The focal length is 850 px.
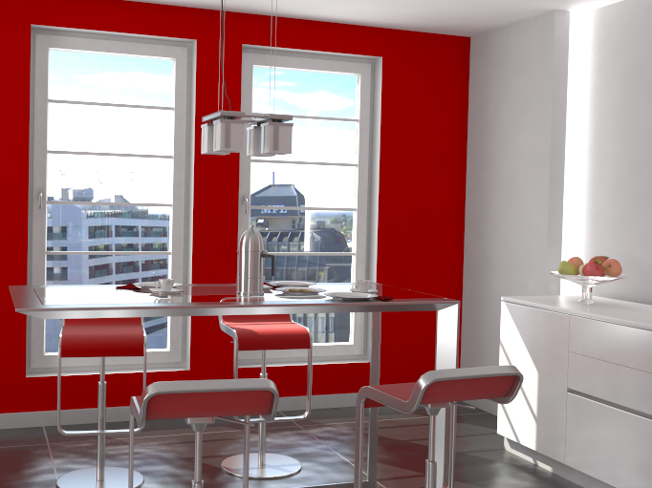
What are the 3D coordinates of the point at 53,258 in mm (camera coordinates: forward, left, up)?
(5167, 1682, -88)

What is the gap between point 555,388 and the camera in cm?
441

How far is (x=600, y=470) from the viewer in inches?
161

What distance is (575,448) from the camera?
168 inches

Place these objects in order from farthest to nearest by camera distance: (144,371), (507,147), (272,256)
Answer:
(507,147)
(144,371)
(272,256)

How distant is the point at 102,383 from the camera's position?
406cm

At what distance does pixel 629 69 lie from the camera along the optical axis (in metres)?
4.89

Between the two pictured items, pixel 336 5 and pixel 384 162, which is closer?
pixel 336 5

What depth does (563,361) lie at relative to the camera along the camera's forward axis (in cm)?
435

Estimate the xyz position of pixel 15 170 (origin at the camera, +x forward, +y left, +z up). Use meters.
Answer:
(4.94, 1.83, 0.43)

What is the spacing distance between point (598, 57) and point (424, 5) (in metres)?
1.09

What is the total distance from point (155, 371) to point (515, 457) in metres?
2.24

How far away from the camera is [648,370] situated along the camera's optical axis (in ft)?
12.5

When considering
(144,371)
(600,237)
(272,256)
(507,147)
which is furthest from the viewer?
(507,147)

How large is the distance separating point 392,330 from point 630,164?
6.43 feet

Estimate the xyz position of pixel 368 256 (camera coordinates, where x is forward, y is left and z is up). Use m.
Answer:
(5.98, -0.30, -0.09)

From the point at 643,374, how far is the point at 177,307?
215 cm

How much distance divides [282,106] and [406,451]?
7.84 feet

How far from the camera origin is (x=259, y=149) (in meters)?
3.55

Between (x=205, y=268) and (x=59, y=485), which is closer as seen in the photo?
(x=59, y=485)

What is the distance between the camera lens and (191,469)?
4.35 m

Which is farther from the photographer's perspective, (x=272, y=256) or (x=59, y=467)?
(x=59, y=467)

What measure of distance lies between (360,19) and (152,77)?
1.41m
